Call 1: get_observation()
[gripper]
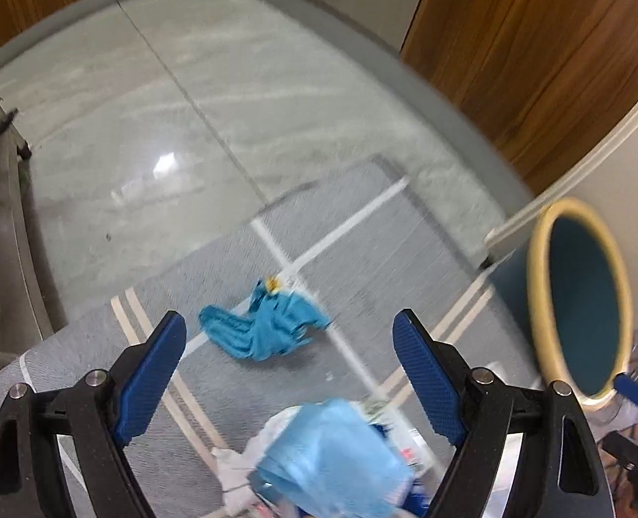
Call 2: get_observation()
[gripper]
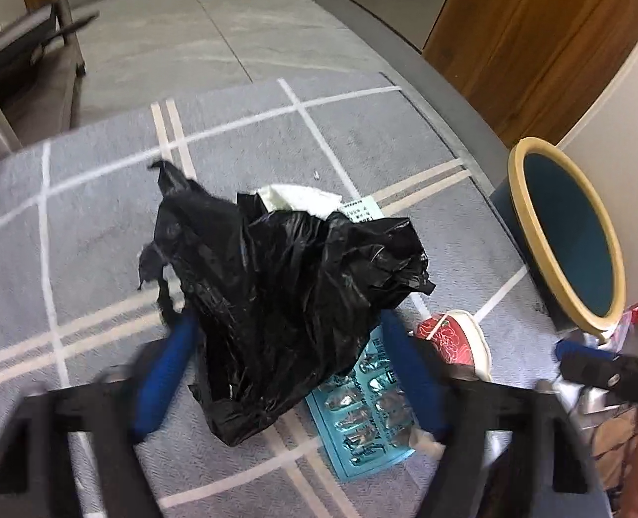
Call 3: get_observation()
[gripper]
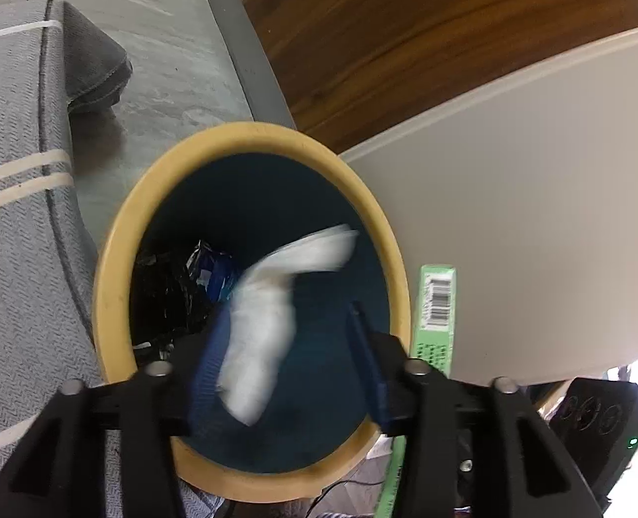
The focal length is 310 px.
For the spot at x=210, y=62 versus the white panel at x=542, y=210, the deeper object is the spot at x=210, y=62.
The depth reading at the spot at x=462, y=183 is 25.4 centimeters.
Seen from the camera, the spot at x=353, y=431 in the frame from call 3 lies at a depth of 21.7 centimeters.
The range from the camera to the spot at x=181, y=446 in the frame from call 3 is 11.3 centimeters.
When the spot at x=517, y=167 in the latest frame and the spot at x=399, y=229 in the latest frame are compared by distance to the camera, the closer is the spot at x=517, y=167 in the latest frame.
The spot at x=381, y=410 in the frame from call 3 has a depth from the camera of 7.2 centimeters.
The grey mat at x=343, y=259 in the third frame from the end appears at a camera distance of 24.0 centimeters.
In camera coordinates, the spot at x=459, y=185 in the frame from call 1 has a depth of 60.3 centimeters.
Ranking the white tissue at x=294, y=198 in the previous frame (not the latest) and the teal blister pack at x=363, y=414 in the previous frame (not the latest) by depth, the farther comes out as the white tissue.
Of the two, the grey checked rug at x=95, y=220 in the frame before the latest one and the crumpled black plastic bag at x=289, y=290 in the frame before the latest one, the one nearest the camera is the crumpled black plastic bag.
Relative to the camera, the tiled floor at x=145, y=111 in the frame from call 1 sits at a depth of 52.9 centimeters.
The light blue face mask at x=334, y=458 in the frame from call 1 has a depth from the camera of 12.9 centimeters.
